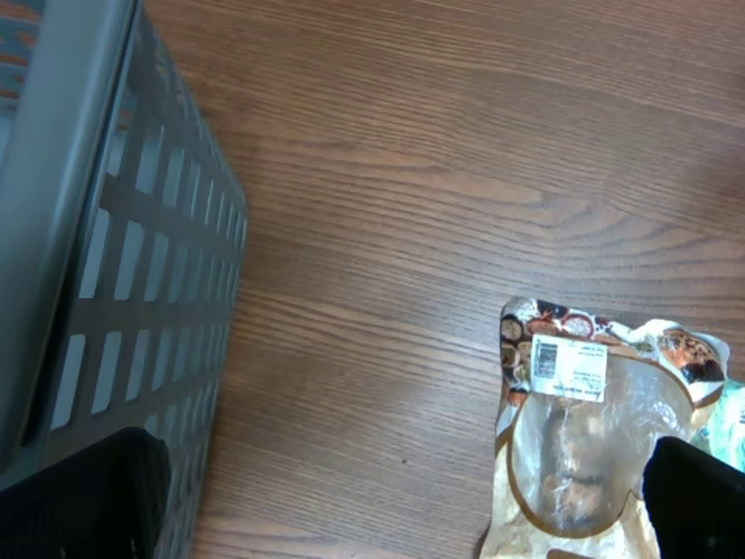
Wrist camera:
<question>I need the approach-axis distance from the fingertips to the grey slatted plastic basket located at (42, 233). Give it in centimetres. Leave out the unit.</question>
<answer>2.4</answer>
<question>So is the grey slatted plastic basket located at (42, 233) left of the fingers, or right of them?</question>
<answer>left</answer>
